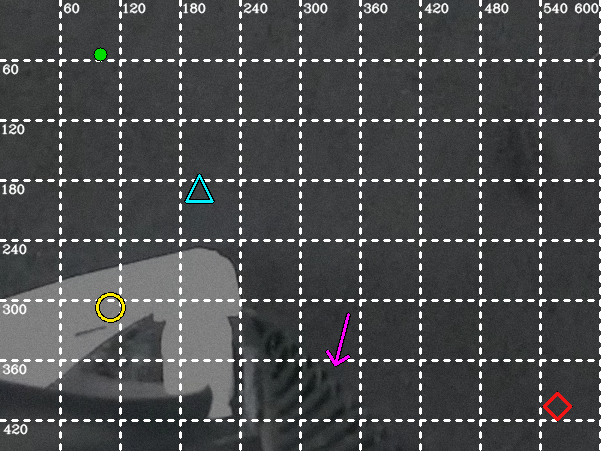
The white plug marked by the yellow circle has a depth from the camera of 13.7cm.
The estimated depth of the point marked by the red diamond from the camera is 18.1cm.
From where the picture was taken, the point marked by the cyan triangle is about 15.9cm away.
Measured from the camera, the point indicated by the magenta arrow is 16.7cm away.
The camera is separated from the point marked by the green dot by 15.3cm.
